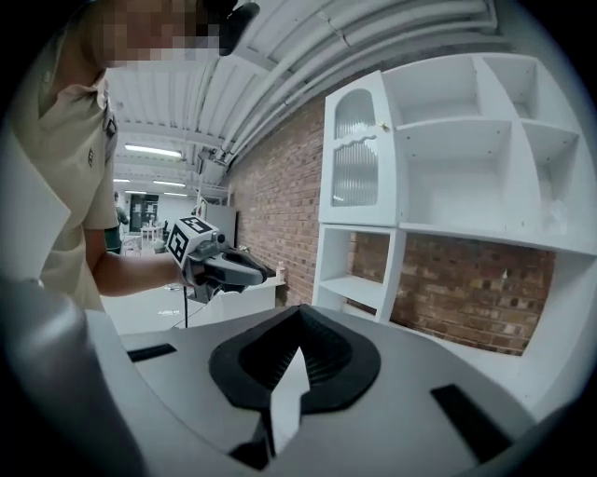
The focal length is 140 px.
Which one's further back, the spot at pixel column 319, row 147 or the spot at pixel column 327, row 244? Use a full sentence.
Comparing the spot at pixel column 319, row 147 with the spot at pixel column 327, row 244, the object at greater depth is the spot at pixel column 319, row 147.

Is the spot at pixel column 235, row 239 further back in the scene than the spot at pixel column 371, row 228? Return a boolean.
True

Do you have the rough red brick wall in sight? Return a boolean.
True

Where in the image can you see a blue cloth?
I can't see the blue cloth here.

